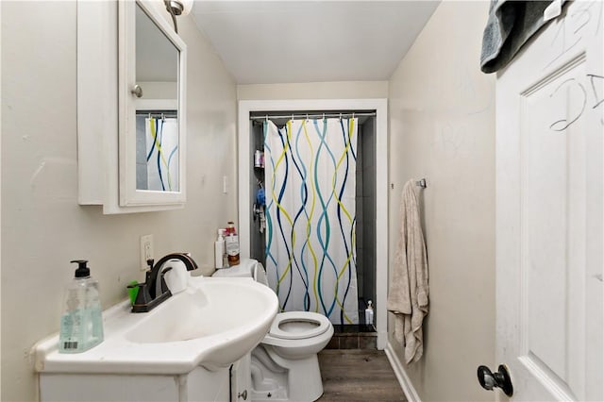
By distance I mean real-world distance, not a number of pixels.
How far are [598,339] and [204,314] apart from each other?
41.6 inches

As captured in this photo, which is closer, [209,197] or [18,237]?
[18,237]

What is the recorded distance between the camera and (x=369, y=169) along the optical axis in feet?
9.20

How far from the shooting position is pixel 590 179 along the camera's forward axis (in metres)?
0.49

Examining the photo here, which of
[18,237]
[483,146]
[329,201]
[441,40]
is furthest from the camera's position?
[329,201]

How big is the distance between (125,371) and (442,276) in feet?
4.34

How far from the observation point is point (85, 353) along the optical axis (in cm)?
67

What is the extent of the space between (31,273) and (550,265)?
1053mm

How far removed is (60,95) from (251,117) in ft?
6.10

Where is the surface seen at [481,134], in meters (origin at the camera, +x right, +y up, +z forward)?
(0.65, 0.24, 1.12)

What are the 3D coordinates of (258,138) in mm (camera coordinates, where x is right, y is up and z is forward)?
(-391, 559, 2748)

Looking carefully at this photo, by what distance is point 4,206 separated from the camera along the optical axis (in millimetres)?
601

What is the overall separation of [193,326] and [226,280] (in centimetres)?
19

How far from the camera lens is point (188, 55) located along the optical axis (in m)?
1.55

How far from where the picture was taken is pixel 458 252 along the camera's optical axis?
1307mm

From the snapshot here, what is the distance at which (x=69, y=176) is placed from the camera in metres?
0.76

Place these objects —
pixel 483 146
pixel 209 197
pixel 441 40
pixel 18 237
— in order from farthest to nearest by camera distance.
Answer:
pixel 209 197, pixel 441 40, pixel 483 146, pixel 18 237

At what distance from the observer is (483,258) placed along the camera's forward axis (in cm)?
112

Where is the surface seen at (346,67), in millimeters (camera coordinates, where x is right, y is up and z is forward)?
(321, 957, 2211)

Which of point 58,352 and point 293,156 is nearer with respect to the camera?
point 58,352

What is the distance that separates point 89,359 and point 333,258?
195 cm

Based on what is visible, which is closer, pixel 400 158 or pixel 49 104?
pixel 49 104

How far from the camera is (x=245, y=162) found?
2.47 m
